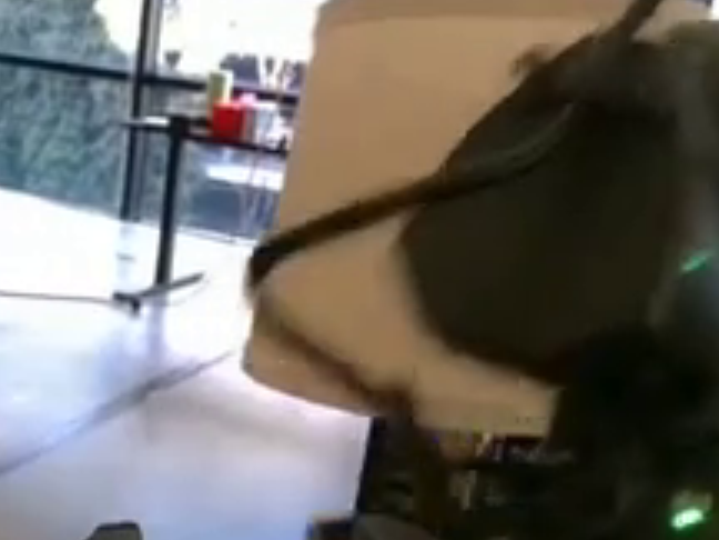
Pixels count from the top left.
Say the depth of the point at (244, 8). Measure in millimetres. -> Estimated at 4813 millimetres.
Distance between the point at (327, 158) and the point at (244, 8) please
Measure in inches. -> approx 173.3 inches
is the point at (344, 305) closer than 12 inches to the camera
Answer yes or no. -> no
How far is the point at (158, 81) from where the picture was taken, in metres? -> Around 4.960 metres.
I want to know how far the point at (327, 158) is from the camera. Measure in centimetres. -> Its depth is about 57.2 centimetres.
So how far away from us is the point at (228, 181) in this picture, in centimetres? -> Its depth is about 499.9 centimetres.
